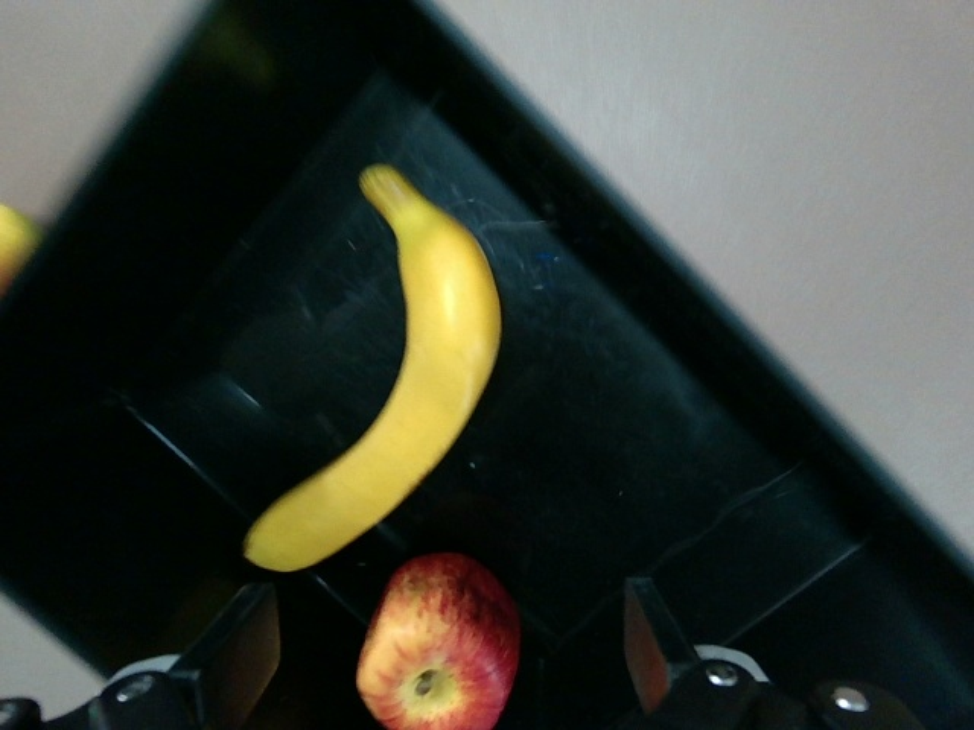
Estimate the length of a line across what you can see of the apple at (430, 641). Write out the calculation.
Physical size ≈ 6.7 cm
Edge pixels: (364, 641), (521, 641)
Apparent size = 521 − 364 = 157 px
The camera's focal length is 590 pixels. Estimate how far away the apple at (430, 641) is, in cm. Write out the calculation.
Distance from the camera = focal length × physical size ÷ apparent size = 590 × 6.7 ÷ 157 = 25.2 cm
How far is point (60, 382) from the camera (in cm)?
24.3
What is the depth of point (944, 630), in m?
0.222
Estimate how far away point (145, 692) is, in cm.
10.2
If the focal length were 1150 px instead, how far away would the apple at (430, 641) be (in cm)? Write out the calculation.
Distance from the camera = focal length × physical size ÷ apparent size = 1150 × 6.7 ÷ 157 = 49.1 cm
